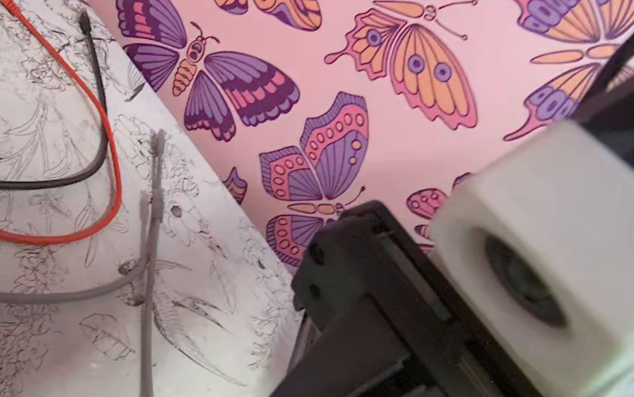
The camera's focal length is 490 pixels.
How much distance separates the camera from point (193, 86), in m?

Somewhere near 0.71m.

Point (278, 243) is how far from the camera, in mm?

Depth: 751mm.

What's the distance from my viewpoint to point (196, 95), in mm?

Close to 717mm.

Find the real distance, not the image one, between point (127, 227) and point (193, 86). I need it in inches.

The distance is about 14in.

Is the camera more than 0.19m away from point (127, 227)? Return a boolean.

True

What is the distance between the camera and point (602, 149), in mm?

91mm, roughly.

